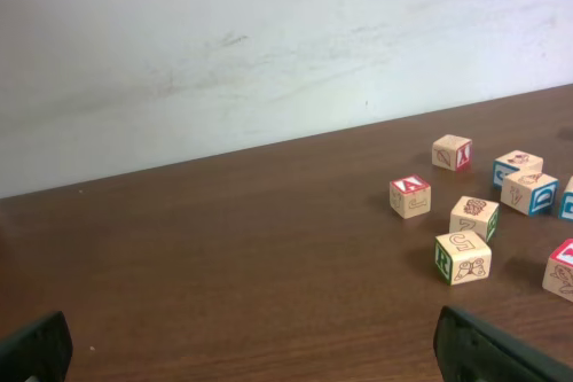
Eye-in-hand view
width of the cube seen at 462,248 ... 4.2 centimetres
